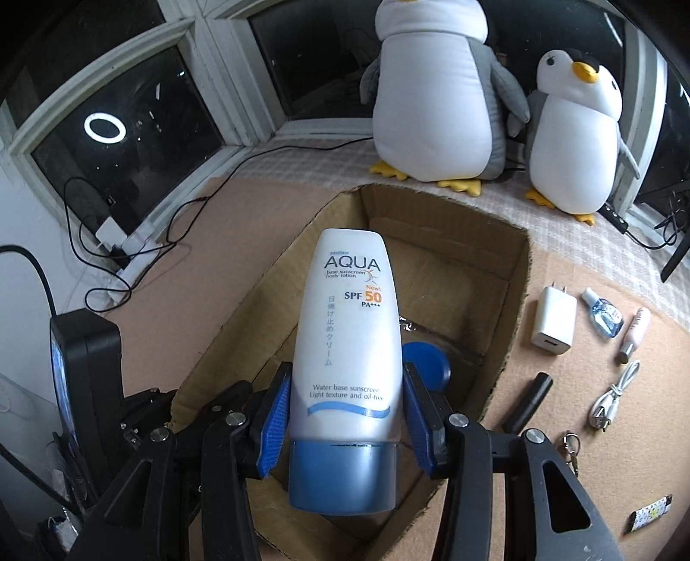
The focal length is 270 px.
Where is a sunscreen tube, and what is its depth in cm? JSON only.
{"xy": [346, 400], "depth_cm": 9.1}
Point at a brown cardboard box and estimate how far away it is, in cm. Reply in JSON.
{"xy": [461, 263], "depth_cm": 22.8}
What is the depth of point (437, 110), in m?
0.218
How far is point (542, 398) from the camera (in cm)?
14.7
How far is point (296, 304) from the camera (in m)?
0.229
